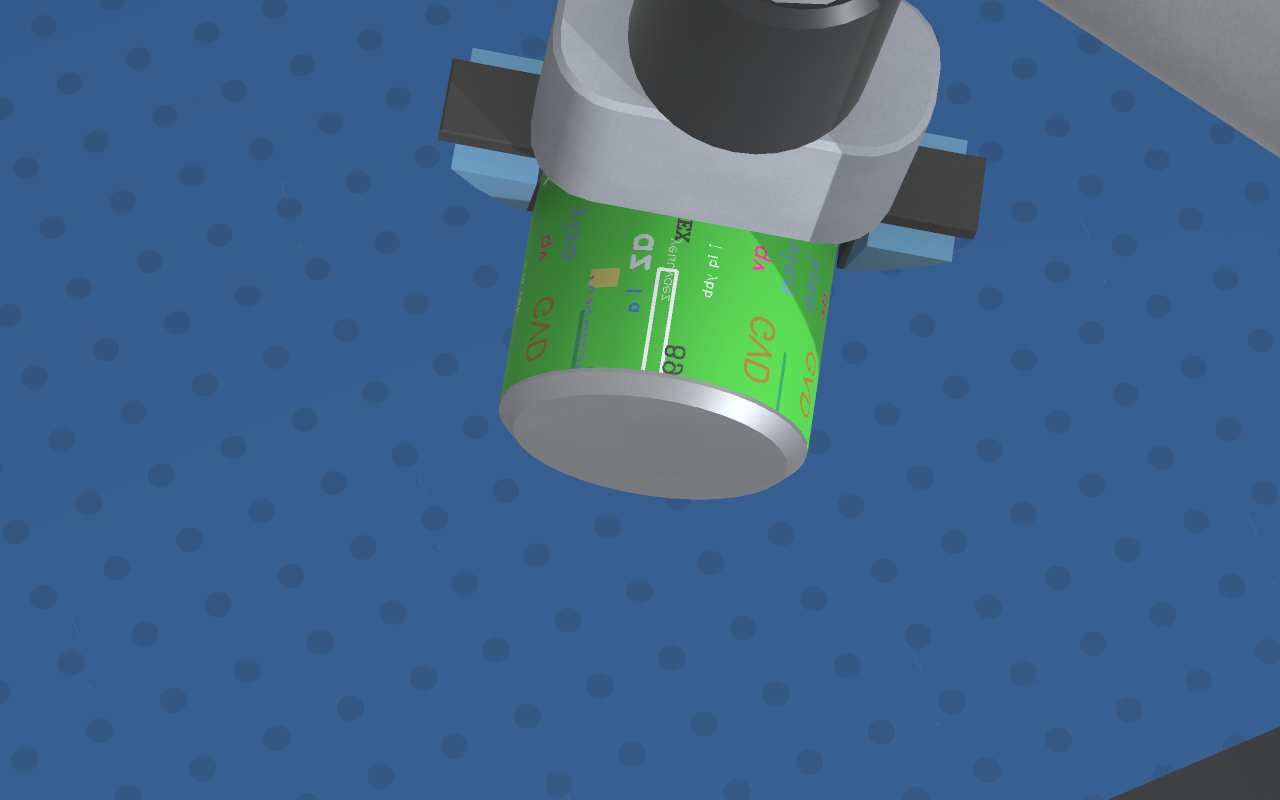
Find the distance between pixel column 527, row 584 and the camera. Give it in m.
About 2.1 m

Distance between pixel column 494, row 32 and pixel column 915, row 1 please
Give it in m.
About 0.2 m

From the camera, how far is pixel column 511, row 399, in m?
About 1.0 m

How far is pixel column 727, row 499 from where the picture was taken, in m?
About 2.1 m

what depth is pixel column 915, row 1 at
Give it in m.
About 2.2 m

